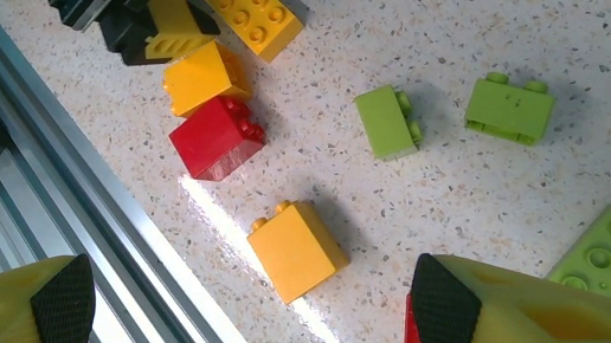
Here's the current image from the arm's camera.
**Question:** What's the overall length of the light green lego at <384, 108>? Roughly is fine. Tell me briefly.
**Answer:** My estimate is 3 centimetres.

**Question:** what depth is the green brick at <592, 264> at
Roughly is fine. Tell me briefly.
**Answer:** 19 centimetres.

**Question:** How much distance separates the camera from the light green lego at <384, 108>? Roughly is fine. Tell me briefly.
**Answer:** Around 22 centimetres.

